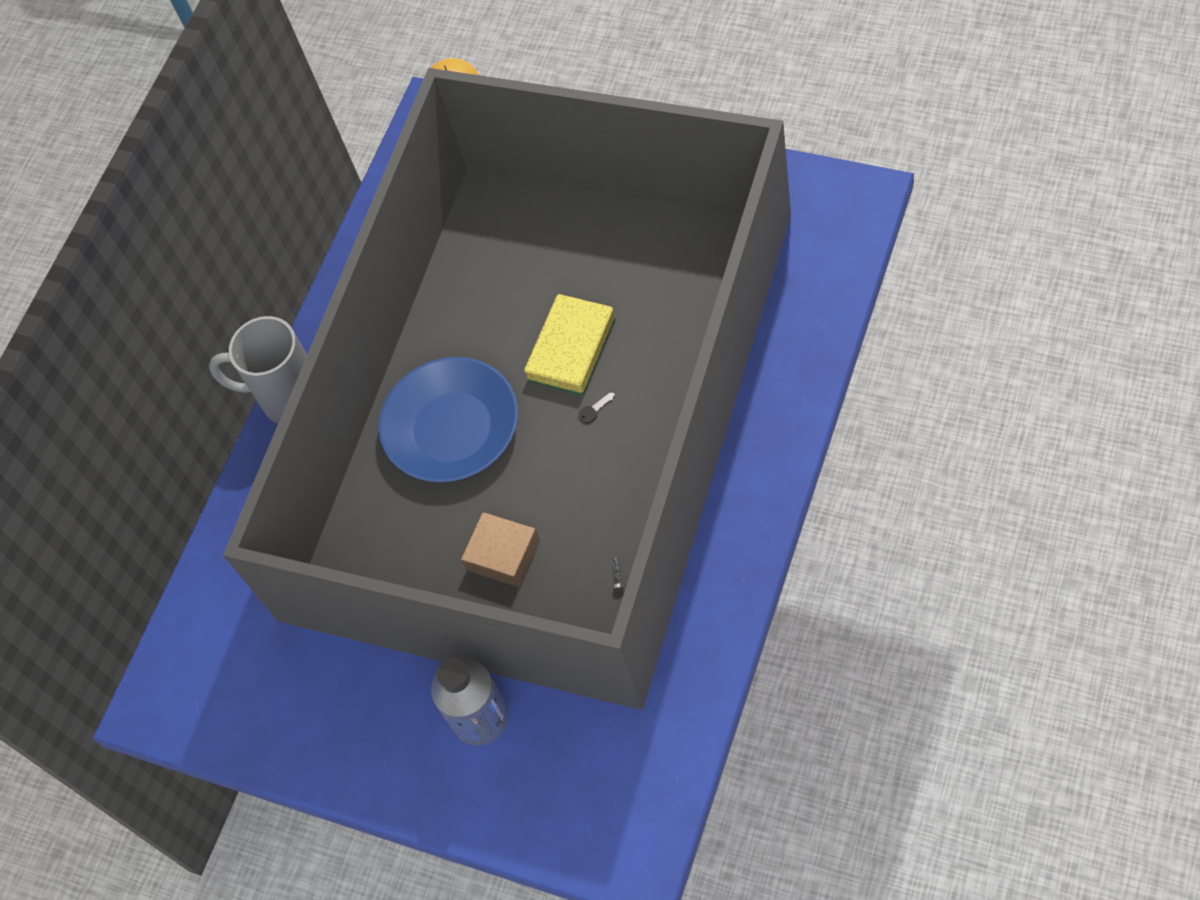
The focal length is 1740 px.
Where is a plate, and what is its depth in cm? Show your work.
Location: (448, 419)
Edges: (399, 468), (497, 370)
Span in pixels = √((497 − 399)² + (468 − 370)²) = 139 px
Actual span ≈ 15.2 cm
Depth = focal length × actual span / span in pixels = 1740 × 15.2 / 139 = 190.3 cm
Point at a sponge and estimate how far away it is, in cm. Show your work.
Location: (570, 344)
Edges: (541, 332), (599, 356)
Span in pixels = √((599 − 541)² + (356 − 332)²) = 63 px
Actual span ≈ 7.1 cm
Depth = focal length × actual span / span in pixels = 1740 × 7.1 / 63 = 196.1 cm
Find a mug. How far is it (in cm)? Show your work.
Location: (263, 355)
Edges: (244, 391), (290, 327)
Span in pixels = √((290 − 244)² + (391 − 327)²) = 79 px
Actual span ≈ 8.5 cm
Depth = focal length × actual span / span in pixels = 1740 × 8.5 / 79 = 187.2 cm
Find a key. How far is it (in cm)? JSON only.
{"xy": [594, 409], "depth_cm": 186.9}
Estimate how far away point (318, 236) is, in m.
2.343
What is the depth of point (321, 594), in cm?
168.4
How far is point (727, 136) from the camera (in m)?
1.840
